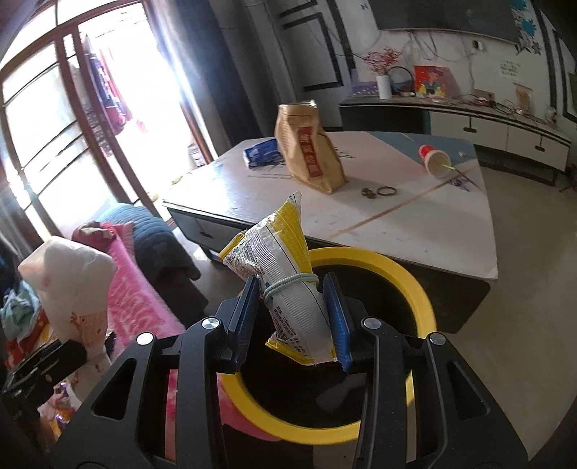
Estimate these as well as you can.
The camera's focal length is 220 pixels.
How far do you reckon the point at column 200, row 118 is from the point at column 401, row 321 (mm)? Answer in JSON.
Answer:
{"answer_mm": 1876}
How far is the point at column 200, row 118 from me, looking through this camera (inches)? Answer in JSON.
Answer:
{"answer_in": 61.2}
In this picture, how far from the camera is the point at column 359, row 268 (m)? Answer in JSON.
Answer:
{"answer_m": 0.309}
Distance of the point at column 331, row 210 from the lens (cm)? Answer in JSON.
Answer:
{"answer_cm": 54.1}
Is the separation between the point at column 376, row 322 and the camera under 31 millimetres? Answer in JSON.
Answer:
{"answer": false}
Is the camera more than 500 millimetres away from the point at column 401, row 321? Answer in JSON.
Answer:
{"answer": false}
